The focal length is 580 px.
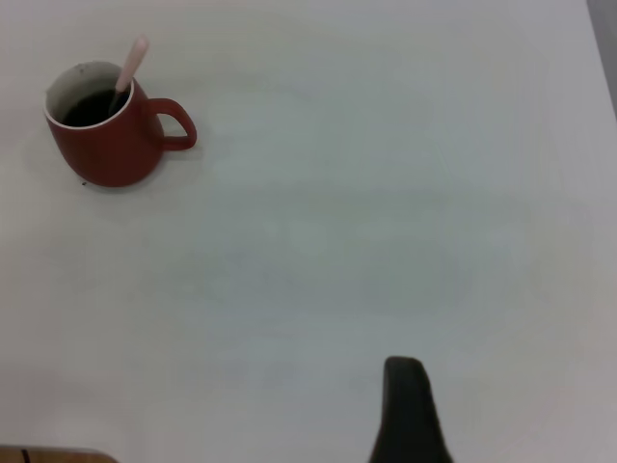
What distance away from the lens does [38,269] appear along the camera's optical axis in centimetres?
52.3

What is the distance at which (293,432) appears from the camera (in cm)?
45.1

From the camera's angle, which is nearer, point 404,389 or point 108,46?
point 404,389

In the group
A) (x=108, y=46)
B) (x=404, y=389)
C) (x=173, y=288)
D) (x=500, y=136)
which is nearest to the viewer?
(x=404, y=389)

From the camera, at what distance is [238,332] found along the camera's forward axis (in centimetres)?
49.2

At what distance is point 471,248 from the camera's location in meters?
0.53

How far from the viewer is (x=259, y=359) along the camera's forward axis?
48.0cm

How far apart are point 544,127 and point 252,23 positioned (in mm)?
338

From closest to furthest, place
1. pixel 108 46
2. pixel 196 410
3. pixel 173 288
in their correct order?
pixel 196 410
pixel 173 288
pixel 108 46

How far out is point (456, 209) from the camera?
54.7cm

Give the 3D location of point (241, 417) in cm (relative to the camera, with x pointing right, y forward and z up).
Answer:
(-4.8, 45.7, -14.0)

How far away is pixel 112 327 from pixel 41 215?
0.454 feet

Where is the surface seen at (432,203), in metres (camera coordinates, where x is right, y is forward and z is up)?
(0.121, 0.551, 0.031)

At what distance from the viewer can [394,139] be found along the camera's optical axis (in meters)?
0.59

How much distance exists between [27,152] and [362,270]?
35.2 centimetres

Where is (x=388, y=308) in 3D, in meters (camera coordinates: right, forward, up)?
(0.072, 0.500, -0.061)

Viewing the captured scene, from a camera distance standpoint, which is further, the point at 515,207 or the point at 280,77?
the point at 280,77

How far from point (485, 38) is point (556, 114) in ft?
0.41

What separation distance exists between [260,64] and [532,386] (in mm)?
420

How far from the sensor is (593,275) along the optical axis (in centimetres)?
51.2

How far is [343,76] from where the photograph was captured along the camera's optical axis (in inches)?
24.84

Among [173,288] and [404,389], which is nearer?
[404,389]

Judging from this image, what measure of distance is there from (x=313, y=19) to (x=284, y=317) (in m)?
0.36
